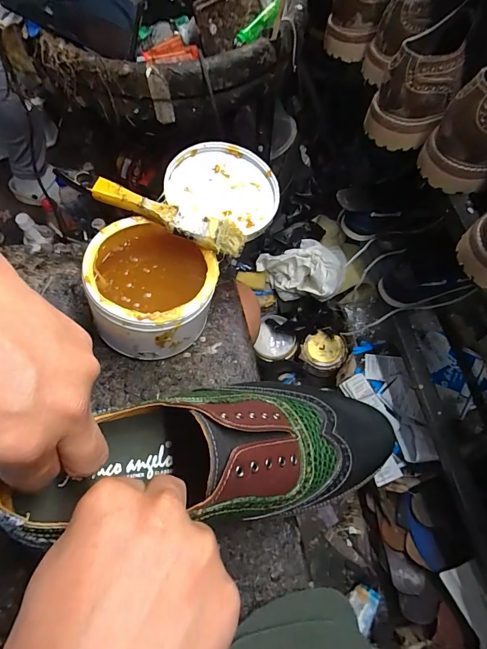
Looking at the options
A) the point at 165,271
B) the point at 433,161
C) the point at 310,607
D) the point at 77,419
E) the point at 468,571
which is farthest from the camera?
the point at 468,571

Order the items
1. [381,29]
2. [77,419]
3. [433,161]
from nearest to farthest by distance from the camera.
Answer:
[77,419]
[433,161]
[381,29]

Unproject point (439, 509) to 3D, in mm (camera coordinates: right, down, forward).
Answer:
(317, 300, 590)

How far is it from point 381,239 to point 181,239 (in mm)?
518

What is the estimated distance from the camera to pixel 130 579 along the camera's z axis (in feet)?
0.464

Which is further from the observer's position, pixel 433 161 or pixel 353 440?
pixel 433 161

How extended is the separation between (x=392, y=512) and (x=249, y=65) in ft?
2.431

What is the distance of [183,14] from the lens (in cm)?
47.5

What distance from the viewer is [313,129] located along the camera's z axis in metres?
1.054

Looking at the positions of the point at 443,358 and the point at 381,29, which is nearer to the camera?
the point at 381,29

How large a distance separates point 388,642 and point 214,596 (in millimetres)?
673

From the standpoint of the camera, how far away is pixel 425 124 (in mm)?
425

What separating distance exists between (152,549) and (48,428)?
7.2 centimetres

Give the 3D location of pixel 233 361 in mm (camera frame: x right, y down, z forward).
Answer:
(-10, 37, 363)

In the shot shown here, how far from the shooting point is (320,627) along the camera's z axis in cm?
25.5

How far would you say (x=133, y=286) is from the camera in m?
0.316

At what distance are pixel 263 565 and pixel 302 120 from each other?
1102mm

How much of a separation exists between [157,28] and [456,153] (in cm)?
40.8

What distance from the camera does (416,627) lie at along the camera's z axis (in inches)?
24.19

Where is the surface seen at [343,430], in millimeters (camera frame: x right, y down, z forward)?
(78, 83, 284)

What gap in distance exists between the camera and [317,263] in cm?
71.0

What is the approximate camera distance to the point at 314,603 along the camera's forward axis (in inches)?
10.38

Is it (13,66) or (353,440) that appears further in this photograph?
(13,66)
